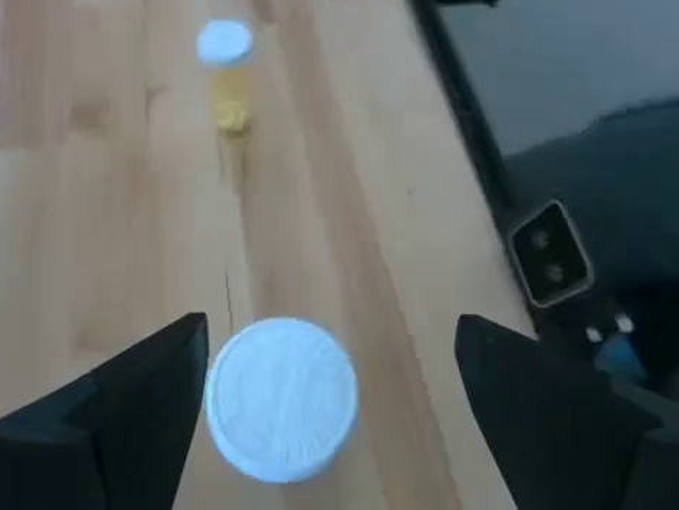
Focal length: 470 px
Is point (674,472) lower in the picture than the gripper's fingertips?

yes

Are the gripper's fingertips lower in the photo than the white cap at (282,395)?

no

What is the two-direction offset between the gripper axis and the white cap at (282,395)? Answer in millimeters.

13 millimetres left and 26 millimetres down

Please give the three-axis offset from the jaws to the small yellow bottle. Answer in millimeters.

43 millimetres left, 73 millimetres up and 148 millimetres forward

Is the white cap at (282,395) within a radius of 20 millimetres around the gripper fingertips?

no

